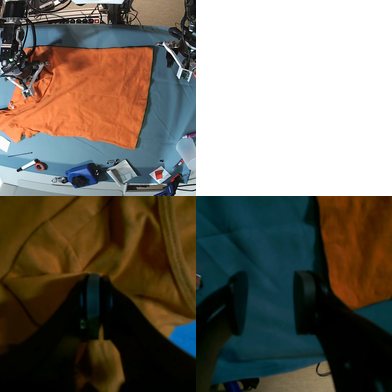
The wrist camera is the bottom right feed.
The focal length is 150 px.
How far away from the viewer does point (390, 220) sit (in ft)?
0.61

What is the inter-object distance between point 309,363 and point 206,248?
209 mm

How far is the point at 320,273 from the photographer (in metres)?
0.19

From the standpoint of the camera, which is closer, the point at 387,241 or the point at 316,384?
the point at 387,241

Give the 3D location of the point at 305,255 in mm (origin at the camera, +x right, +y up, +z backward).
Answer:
(14, 48, -189)

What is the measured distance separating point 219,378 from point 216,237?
7.24 inches

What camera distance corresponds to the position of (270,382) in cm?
98.7

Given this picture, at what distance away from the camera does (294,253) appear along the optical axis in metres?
0.19

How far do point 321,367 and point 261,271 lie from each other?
966 millimetres

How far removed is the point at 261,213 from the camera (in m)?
0.19

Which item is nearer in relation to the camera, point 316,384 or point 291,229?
point 291,229

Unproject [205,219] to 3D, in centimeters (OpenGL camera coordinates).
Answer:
(-11.9, 10.0, -18.6)

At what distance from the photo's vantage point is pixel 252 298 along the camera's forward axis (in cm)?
19.2

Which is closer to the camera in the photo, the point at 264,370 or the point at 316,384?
the point at 264,370

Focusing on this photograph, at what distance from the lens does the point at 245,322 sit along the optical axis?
19.5 centimetres

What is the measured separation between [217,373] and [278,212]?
22.5cm

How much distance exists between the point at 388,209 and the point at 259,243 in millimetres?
156

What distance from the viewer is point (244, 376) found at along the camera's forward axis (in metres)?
0.19

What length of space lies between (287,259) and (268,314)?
76 millimetres

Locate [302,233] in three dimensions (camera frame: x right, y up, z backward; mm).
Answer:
(11, 75, -187)

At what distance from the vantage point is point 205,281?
190mm
